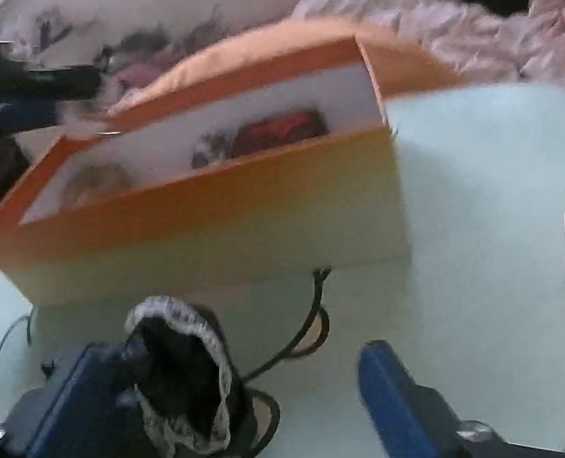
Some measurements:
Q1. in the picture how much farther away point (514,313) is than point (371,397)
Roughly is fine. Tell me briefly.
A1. Measured from the camera, point (514,313) sits behind point (371,397) by 5 centimetres.

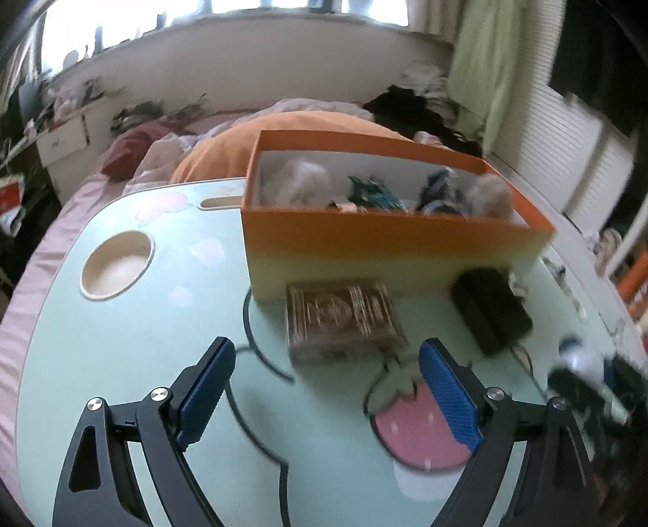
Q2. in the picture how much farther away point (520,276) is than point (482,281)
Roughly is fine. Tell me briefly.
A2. Measured from the camera, point (520,276) sits behind point (482,281) by 4 centimetres.

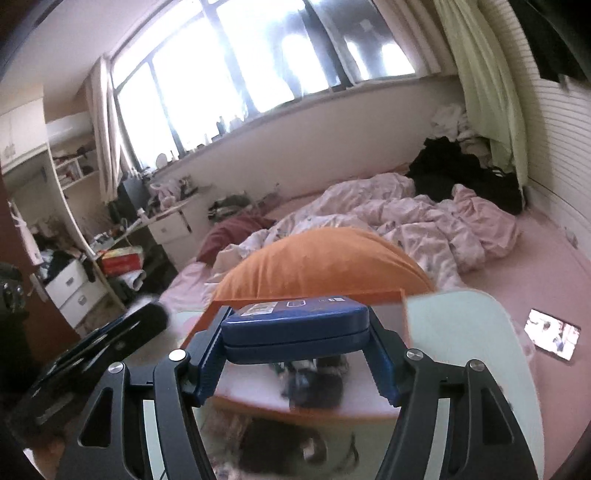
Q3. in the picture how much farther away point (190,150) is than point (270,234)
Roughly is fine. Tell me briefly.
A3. Measured from the camera, point (190,150) sits behind point (270,234) by 55 centimetres.

